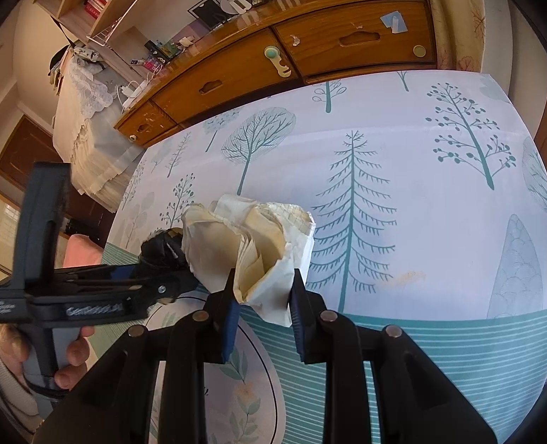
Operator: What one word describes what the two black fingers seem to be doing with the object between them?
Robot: Grasping
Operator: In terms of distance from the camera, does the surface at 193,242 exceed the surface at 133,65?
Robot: No
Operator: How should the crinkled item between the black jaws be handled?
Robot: Grip it gently so that it isn't torn or squashed further.
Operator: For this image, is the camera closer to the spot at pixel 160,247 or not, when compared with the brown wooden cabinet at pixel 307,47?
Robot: Yes
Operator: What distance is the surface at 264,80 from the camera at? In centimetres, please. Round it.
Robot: 47
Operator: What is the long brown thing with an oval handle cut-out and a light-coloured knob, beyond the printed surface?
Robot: A wooden piece of furniture with drawers
